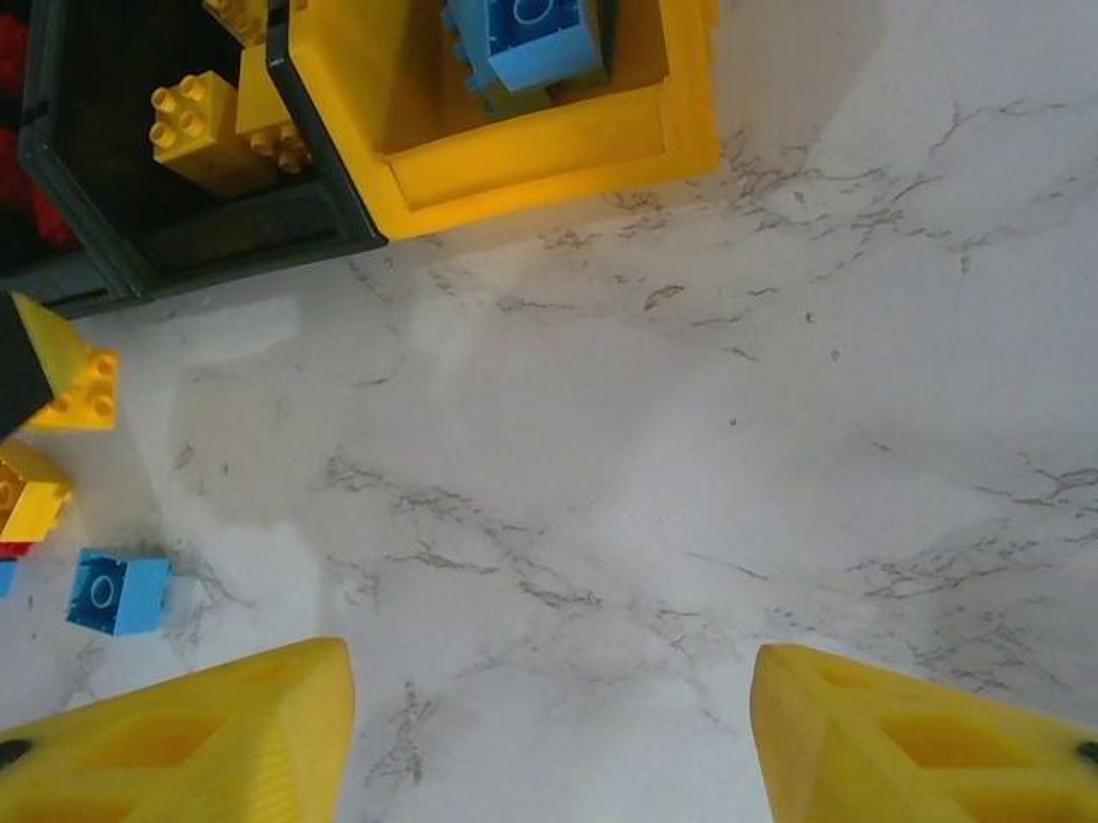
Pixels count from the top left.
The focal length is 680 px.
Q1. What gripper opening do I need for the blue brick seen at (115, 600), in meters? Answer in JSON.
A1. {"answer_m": 0.038}

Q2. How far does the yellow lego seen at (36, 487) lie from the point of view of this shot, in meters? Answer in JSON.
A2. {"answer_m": 0.312}

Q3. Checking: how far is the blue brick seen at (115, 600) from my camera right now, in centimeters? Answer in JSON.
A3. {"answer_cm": 28.0}

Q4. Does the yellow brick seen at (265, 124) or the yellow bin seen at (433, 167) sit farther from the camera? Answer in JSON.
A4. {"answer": "yellow brick"}

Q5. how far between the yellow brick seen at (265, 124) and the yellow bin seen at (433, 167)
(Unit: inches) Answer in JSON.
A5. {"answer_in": 3.7}

